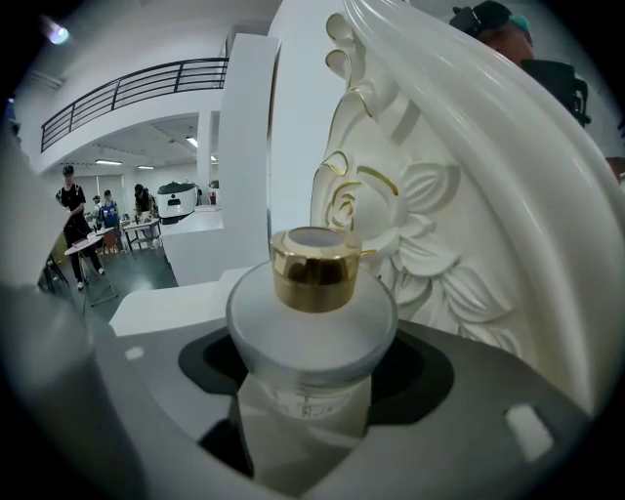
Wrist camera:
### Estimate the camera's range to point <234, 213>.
71.5 centimeters

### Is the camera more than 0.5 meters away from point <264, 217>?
yes

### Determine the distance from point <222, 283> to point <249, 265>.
58.0 centimeters

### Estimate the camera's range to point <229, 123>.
53.0 centimeters

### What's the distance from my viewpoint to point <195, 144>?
268.8 centimeters

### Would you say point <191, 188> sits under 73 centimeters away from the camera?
no

